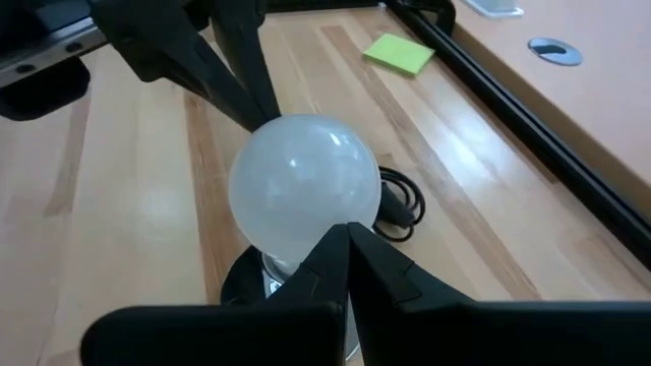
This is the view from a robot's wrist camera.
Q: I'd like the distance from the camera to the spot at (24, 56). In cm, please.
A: 13.5
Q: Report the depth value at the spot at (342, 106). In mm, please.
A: 368
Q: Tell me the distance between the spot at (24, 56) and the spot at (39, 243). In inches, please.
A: 6.3
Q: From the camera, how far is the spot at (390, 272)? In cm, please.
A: 7.2
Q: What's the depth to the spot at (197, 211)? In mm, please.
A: 265
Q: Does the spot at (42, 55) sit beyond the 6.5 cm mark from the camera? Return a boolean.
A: True
